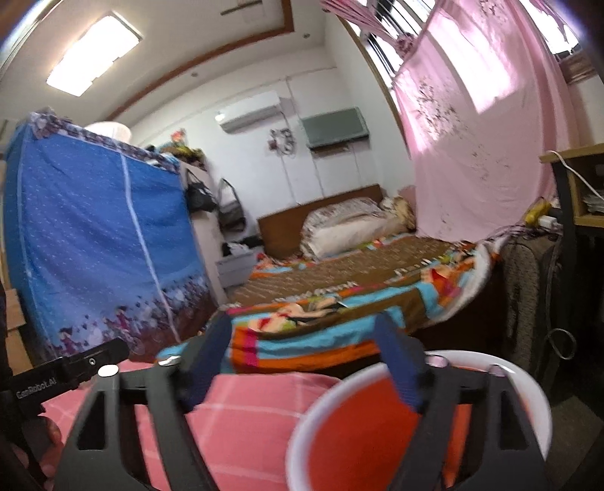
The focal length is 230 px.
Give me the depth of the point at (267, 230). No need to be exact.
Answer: 2.5m.
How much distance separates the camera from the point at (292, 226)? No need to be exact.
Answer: The depth is 2.4m.
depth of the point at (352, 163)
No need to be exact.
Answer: 2.4m, roughly.
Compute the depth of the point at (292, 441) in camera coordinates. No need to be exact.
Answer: 0.2m or so.
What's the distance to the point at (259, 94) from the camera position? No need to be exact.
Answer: Looks like 2.3m.
